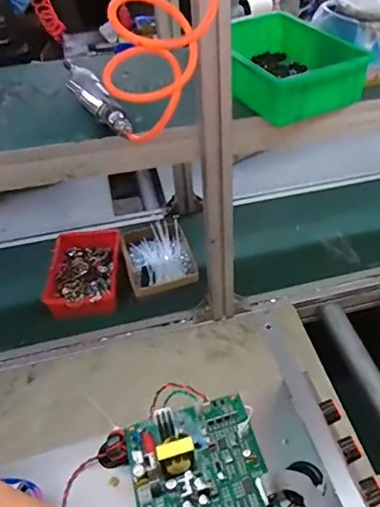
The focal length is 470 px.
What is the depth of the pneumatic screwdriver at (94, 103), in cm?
65.8
